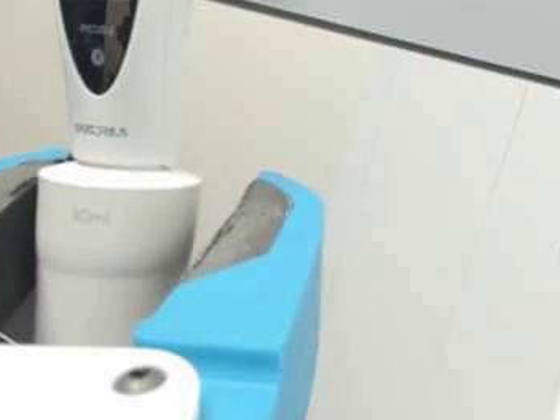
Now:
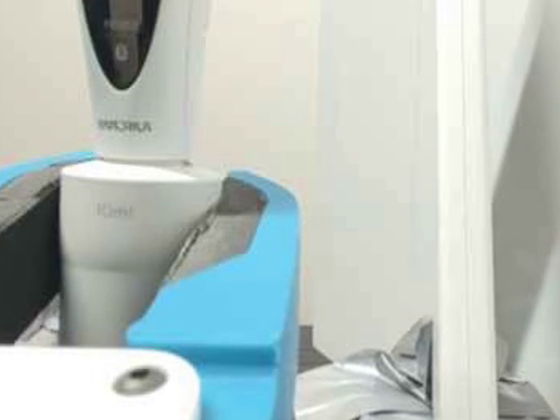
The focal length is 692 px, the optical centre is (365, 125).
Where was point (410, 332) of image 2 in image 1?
out of view
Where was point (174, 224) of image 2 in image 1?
moved
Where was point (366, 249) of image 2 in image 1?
[368, 346]
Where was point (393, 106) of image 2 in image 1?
[448, 204]
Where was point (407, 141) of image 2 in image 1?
[456, 263]
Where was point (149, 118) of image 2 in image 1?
moved
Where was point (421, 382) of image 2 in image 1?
out of view
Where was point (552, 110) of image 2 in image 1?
out of view
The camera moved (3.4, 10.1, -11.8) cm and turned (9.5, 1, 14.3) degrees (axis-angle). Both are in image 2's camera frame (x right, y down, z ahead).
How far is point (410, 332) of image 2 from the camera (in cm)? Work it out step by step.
Match in image 1: out of view, so can't triangulate
Depth ≈ 39.0 cm
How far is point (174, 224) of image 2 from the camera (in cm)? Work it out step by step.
Match in image 1: it moved, so can't triangulate
Depth ≈ 11.4 cm
